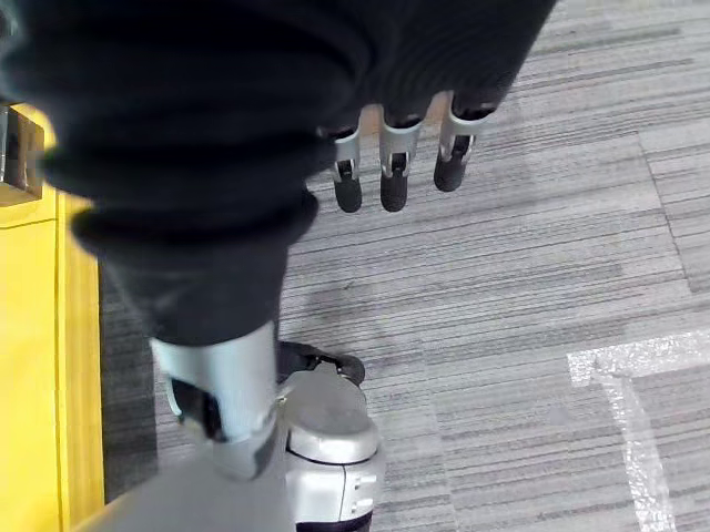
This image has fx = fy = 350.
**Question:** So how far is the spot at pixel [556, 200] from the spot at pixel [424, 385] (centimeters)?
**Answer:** Approximately 40.6 cm.

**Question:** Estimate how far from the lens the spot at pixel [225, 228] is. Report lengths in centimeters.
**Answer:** Estimated at 5.4 cm.

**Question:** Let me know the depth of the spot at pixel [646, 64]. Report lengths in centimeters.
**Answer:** It's roughly 65.2 cm from the lens.

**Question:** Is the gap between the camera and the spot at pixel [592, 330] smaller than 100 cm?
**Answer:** yes

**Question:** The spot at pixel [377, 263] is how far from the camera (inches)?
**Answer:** Somewhere near 25.1 in.

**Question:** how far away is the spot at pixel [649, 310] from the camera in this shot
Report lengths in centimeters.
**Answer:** It's about 58.5 cm away.

